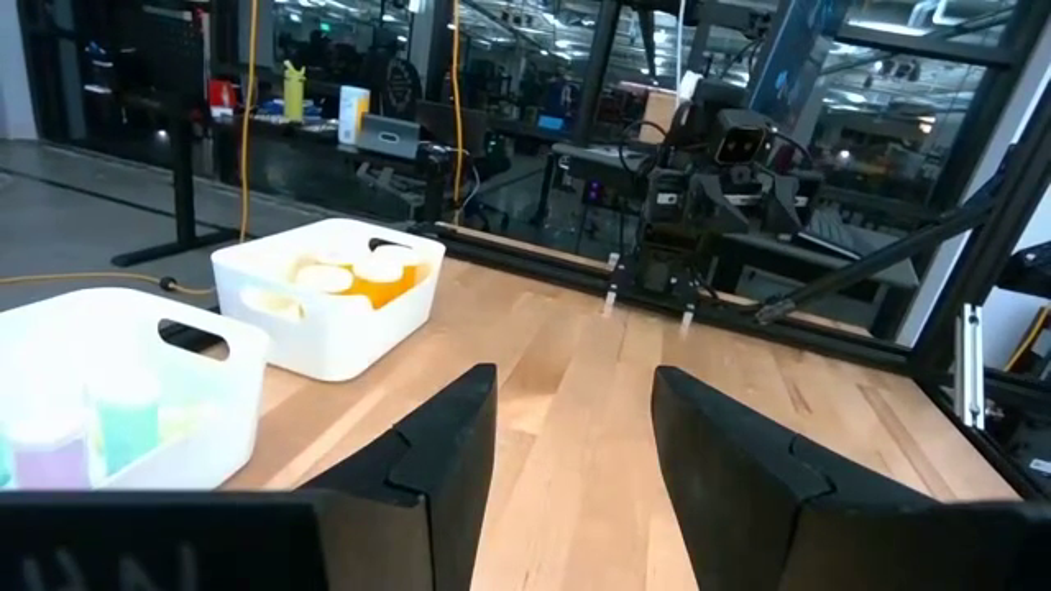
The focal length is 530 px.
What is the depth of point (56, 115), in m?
3.537
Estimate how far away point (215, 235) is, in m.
2.767
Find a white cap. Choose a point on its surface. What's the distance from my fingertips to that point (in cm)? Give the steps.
Where the fingertips would meet: pixel (579, 394), depth ≈ 11.0 cm
White cap: pixel (330, 279), depth ≈ 46.5 cm
Ahead = object depth - fingertip depth = 46.5 - 11.0 = 35.5 cm
Right of the fingertips ≈ -18.5 cm
Down from the fingertips ≈ -3.8 cm
Distance = sqrt(ahead^2 + right^2 + down^2) = sqrt(35.5^2 + (-18.5)^2 + (-3.8)^2) = 40.2 cm
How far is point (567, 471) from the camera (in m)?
0.389
